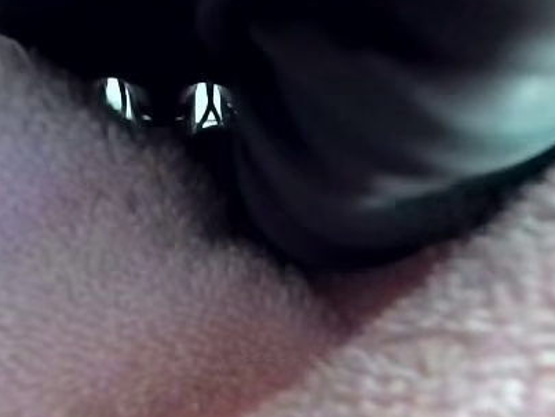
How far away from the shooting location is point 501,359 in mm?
79

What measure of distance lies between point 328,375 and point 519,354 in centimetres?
3.7

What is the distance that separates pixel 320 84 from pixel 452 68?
0.069 feet

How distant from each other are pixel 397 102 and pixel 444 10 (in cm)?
1.5

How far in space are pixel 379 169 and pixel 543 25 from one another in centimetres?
3.3

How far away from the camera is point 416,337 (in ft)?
0.295

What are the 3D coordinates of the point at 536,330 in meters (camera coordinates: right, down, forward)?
(0.046, 0.022, 0.079)

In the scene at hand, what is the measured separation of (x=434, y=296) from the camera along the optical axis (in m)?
0.093

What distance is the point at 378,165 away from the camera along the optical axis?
8.8 centimetres

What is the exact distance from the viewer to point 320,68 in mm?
78

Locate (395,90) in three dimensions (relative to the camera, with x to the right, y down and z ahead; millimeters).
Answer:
(19, -19, 76)

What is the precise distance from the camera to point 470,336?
0.084m

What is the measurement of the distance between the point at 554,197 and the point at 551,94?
20 mm

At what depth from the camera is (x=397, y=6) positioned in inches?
2.68

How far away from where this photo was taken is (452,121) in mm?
78

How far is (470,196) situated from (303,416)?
5.8 centimetres

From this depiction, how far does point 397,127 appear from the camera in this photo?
0.080 metres

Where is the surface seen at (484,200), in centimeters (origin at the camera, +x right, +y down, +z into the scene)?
(4.1, -0.1, 9.1)
